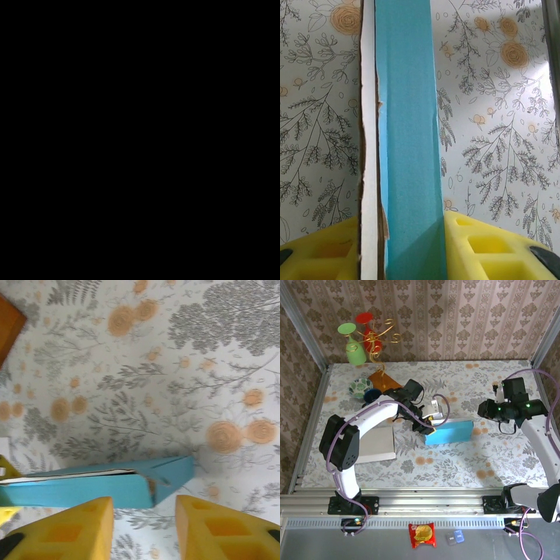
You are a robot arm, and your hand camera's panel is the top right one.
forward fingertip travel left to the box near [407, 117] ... 0.011 m
